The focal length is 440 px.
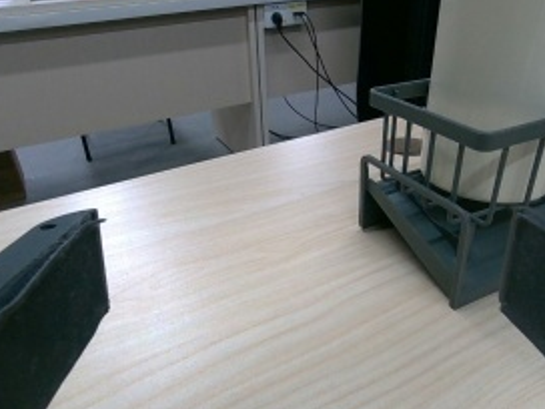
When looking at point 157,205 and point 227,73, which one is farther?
point 227,73

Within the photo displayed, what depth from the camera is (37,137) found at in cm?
140.0

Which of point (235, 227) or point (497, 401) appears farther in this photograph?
point (235, 227)

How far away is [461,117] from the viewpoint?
0.237 meters

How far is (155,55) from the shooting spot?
1436mm

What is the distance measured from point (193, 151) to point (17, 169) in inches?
29.83

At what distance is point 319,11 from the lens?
162.5cm

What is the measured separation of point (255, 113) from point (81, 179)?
0.826m

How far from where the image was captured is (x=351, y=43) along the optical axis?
5.743ft

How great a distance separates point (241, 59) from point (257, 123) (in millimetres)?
265

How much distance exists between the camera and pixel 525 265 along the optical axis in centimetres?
9.2

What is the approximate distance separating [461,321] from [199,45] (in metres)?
1.440

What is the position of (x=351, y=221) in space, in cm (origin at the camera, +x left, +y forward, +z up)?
(-6.0, 32.9, -1.3)

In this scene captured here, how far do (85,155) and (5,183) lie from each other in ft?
1.453

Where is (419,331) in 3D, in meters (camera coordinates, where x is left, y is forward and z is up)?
(-0.078, 0.231, -0.067)

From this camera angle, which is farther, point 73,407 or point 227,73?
point 227,73

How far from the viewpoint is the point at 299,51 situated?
5.460 ft

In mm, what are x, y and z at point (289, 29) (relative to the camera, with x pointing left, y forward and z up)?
(-63, 1604, 657)

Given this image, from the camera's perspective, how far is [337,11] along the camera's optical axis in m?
1.658

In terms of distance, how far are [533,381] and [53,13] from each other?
143.2 centimetres

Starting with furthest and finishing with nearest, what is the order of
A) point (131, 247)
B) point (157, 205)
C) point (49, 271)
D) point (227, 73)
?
point (227, 73)
point (157, 205)
point (131, 247)
point (49, 271)

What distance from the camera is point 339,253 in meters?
0.295

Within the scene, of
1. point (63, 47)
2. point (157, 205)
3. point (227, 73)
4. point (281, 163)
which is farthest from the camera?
point (227, 73)
